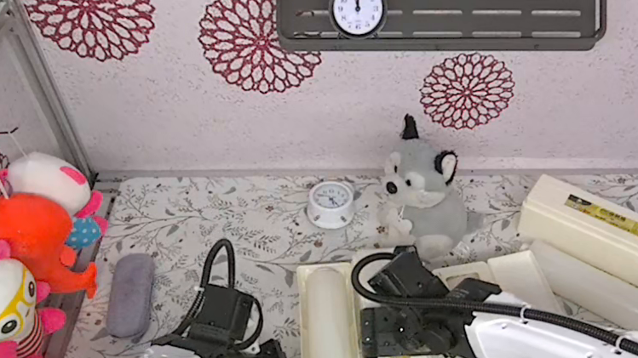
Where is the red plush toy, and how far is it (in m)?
(36, 232), 0.899 m
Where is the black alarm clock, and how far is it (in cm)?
(358, 3), 91.7 cm
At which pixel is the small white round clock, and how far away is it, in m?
(330, 202), 1.147 m
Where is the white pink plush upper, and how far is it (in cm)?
(46, 175), 96.0 cm
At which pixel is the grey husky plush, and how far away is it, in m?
(420, 181), 0.974 m
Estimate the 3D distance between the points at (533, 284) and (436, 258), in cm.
18.8
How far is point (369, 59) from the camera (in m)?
1.095
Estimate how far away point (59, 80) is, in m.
1.109
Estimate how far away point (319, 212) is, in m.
1.138
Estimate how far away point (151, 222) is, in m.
1.178
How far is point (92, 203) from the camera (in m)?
1.037
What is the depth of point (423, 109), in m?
1.181
